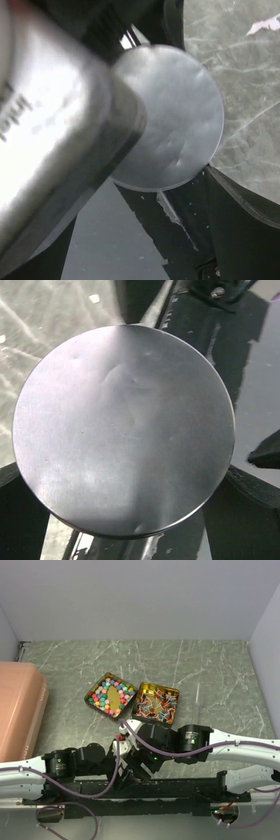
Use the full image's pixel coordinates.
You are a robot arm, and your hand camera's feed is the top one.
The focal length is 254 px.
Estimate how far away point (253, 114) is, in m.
0.284
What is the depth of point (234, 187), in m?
0.105
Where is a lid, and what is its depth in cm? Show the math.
Pixel: (173, 117)
Opposite edges: (167, 189), (170, 46)
Size in pixels = sqrt((170 - 167)^2 + (189 - 46)^2) = 143 px
Real size: about 8.1 cm
Depth = focal length * real size / size in pixels = 254 * 8.1 / 143 = 14.4 cm
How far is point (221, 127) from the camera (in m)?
0.149
